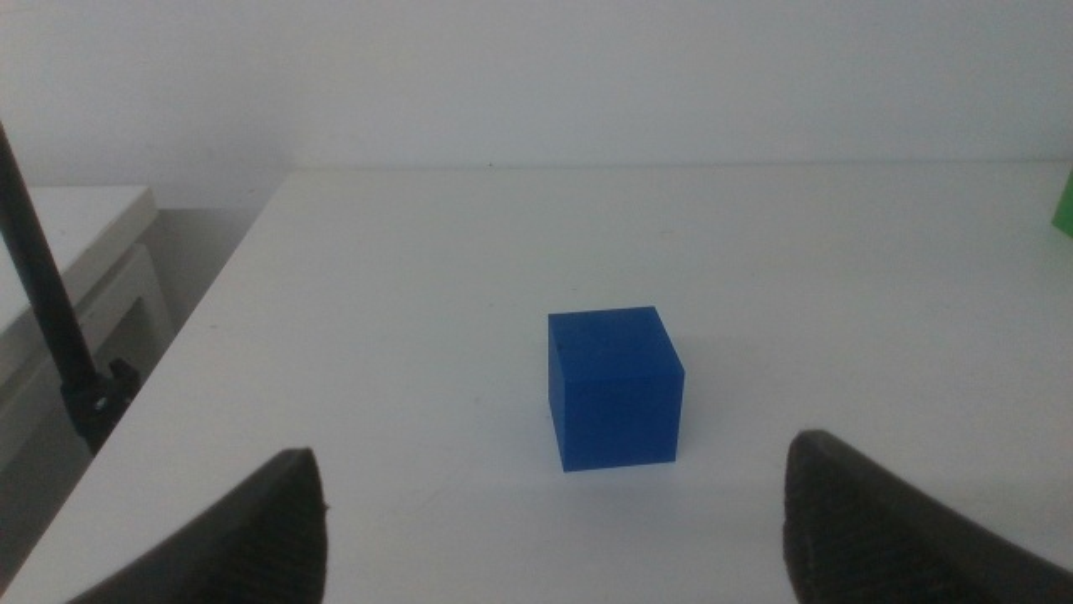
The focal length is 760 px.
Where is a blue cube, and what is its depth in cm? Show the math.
Pixel: (612, 386)
Edges: (610, 309), (622, 465)
Apparent span = sqrt((622 - 610)**2 + (465 - 309)**2) = 156 px
Actual span ~ 6.9 cm
Depth = focal length * actual span / apparent span = 760 * 6.9 / 156 = 33.6 cm
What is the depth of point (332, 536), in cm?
30.9
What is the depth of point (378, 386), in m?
0.393
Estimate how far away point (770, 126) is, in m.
0.619
